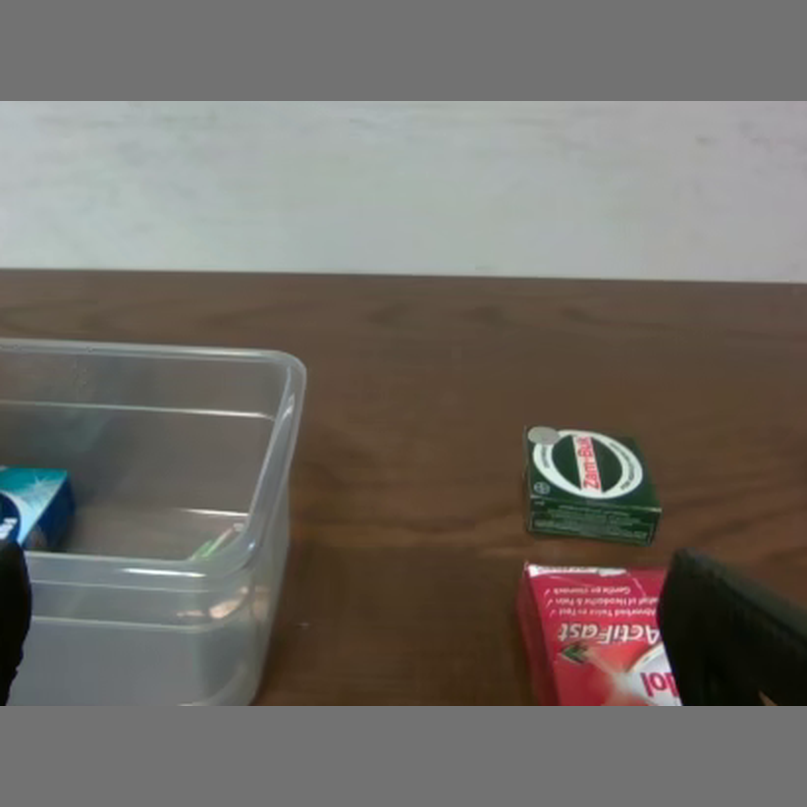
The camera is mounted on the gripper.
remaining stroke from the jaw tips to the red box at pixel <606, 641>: 10 cm.
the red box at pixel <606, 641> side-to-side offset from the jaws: 10 cm to the right.
